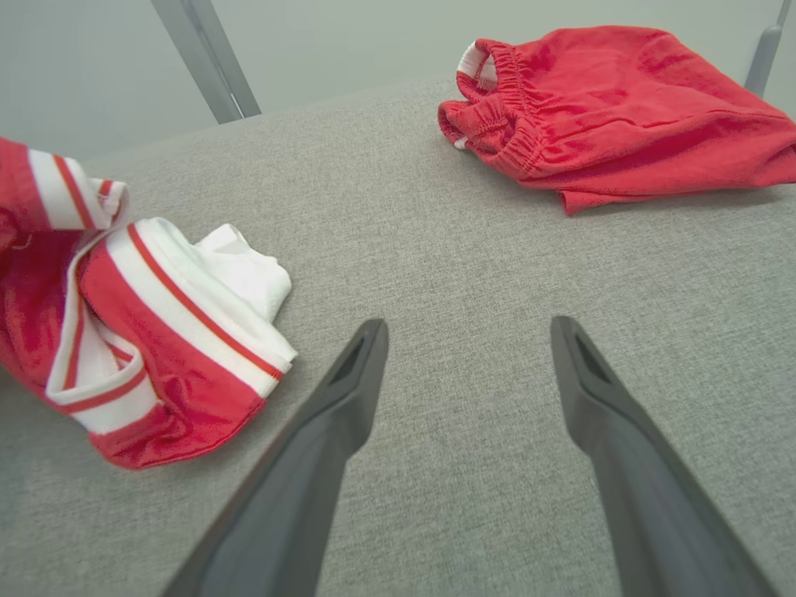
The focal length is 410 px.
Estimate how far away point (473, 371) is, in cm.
17.3
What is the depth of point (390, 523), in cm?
14.2
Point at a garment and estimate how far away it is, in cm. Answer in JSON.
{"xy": [599, 114], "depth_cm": 21.7}
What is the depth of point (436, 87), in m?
0.355
